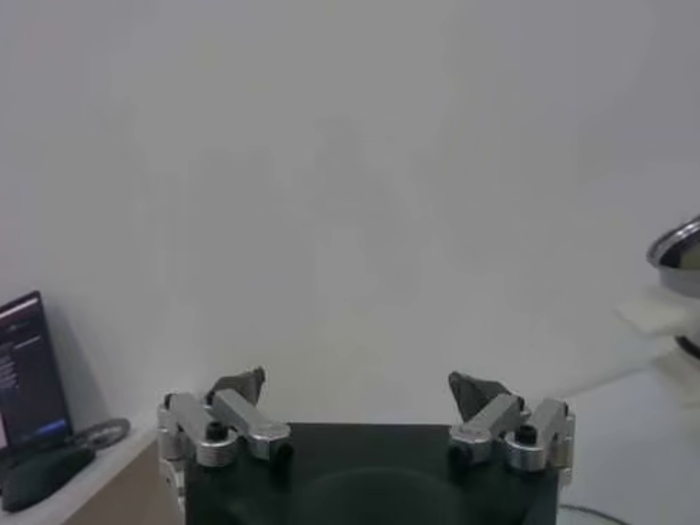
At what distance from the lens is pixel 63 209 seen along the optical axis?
2.528ft

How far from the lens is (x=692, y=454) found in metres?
0.468

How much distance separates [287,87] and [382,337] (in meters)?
0.397

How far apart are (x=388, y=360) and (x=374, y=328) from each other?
53 mm

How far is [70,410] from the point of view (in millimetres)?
754

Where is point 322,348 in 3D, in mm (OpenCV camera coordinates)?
(-42, 135, 733)

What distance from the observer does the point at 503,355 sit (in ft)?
2.275

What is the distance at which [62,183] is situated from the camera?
765 mm

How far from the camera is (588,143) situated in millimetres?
647

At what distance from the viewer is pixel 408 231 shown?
2.274ft

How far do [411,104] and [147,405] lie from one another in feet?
2.118

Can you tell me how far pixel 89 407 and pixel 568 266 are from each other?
0.818m

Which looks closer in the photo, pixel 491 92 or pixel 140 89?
pixel 491 92

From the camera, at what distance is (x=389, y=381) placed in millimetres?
723

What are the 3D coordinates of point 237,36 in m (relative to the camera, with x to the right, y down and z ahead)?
(-0.167, -0.334, 0.694)

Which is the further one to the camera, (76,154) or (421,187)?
(76,154)

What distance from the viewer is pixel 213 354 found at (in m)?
0.762

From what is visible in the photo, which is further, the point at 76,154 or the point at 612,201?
the point at 76,154

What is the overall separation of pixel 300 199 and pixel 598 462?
50.7 centimetres

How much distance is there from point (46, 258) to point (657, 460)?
913mm

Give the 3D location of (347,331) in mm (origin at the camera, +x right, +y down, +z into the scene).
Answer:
(-4, 106, 724)
